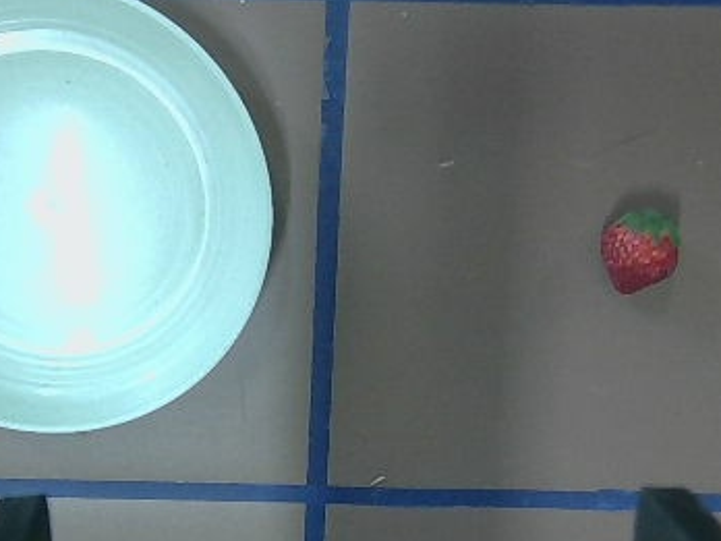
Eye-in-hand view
Prompt: does the tool need to go right to center on the small red strawberry
Answer yes or no.
Response: Yes.

Prompt: From the fingertips, how far forward (along the gripper axis) is the plate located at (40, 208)? Roughly is fine.
Response: 28 cm.

Prompt: Determine the lateral and vertical displacement of the end effector required to align it with the plate in the end effector's frame. Roughly is fine.
Response: Left: 12 cm, then up: 1 cm.

Prompt: How much approach distance remains between the fingertips and the small red strawberry? Roughly is fine.
Response: 26 cm.

